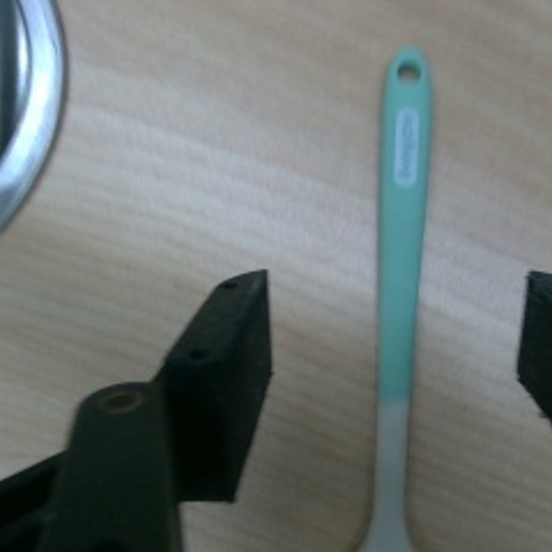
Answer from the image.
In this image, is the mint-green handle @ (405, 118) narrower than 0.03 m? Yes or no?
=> Yes.
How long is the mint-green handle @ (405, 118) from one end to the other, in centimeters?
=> 10.9 cm.
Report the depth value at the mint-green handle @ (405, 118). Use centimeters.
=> 15.6 cm.
